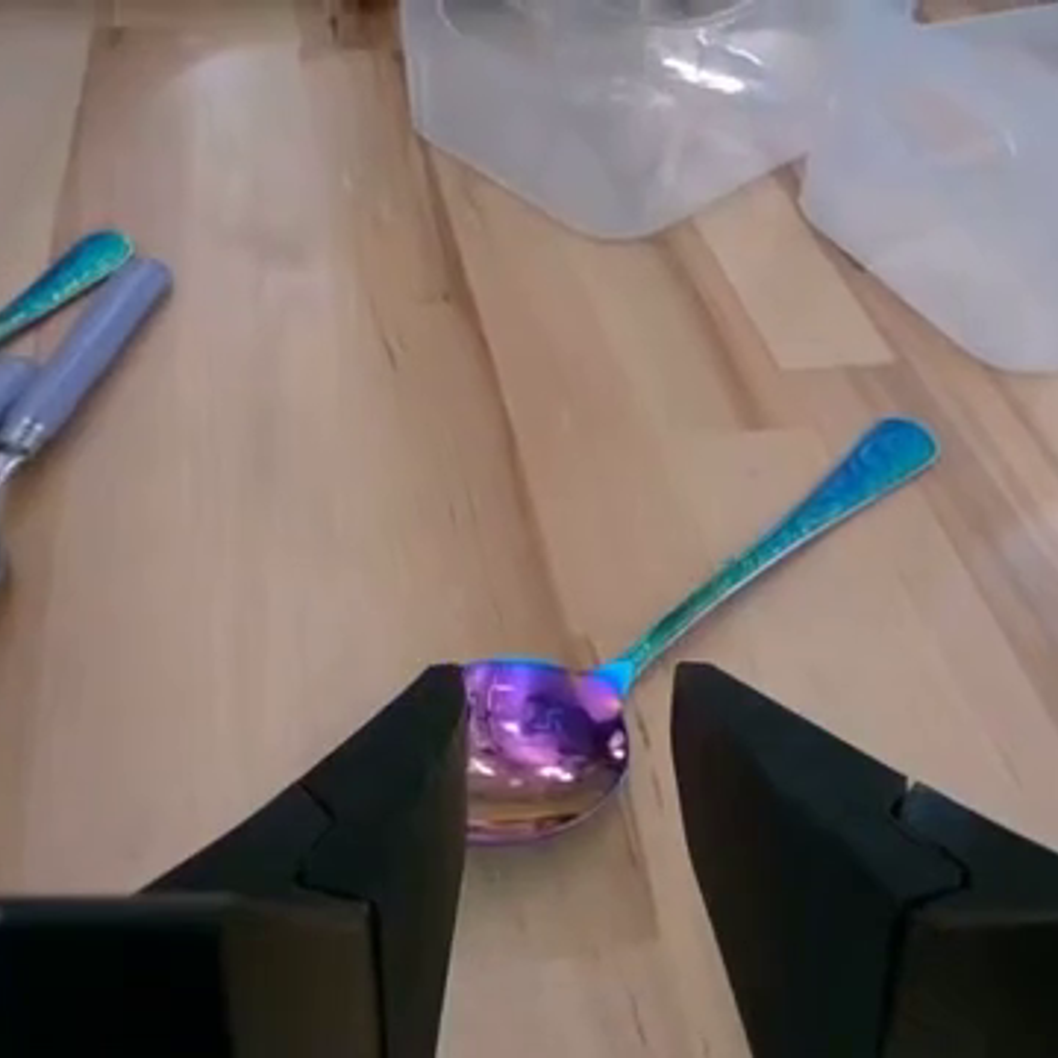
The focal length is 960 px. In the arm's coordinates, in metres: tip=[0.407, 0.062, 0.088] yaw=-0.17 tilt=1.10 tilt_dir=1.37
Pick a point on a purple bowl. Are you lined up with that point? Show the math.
Purple bowl: pixel (545, 747)
Going straight down, the gripper lands at: (511, 996)
Gap right in the picture ≈ 0.006 m
Gap up in the picture ≈ 0.038 m
Picture right, in the arm's axes = (cos(yaw), sin(yaw)) = (cos(-0.17), sin(-0.17)) = (0.986, -0.169)
Picture up, in the arm's axes = (-sin(yaw), cos(yaw)) = (0.169, 0.986)
Move = gap right × picture right + gap up × picture up = 0.006 × (0.986, -0.169) + 0.038 × (0.169, 0.986) = (0.012, 0.036) m
Target = tip + move = (0.407, 0.062) + (0.012, 0.036) = (0.419, 0.098) m
Length of the move = √(0.012² + 0.036²) = 0.038 m
Lined up (within 0.02 m)? 0.038 ≥ 0.02, so no
